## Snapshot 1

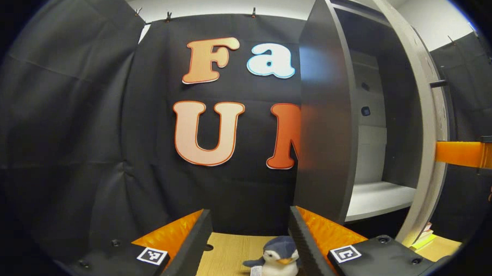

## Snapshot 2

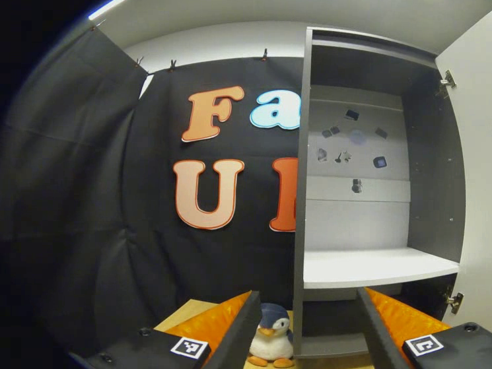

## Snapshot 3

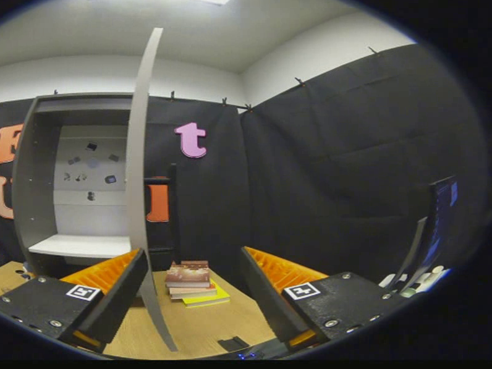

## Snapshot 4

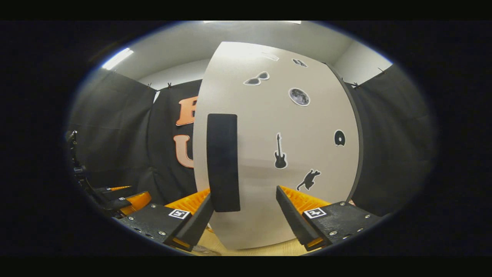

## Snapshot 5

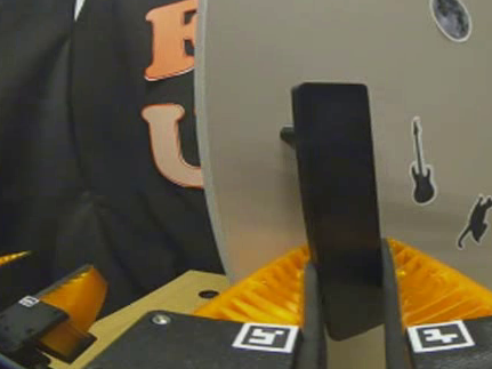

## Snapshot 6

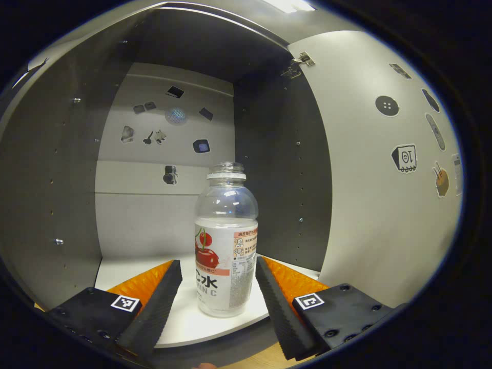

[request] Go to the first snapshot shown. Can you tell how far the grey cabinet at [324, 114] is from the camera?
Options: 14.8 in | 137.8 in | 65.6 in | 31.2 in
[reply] 14.8 in
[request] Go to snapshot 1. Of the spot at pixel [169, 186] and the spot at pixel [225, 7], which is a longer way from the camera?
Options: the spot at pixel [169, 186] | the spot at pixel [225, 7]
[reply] the spot at pixel [225, 7]
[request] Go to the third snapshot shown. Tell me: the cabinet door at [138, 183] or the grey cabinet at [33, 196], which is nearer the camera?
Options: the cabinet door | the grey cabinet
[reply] the cabinet door
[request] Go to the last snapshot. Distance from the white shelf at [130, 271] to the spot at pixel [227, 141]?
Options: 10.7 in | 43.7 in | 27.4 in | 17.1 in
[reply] 17.1 in
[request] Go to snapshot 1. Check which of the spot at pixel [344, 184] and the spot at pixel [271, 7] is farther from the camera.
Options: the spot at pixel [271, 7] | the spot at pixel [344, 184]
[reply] the spot at pixel [271, 7]
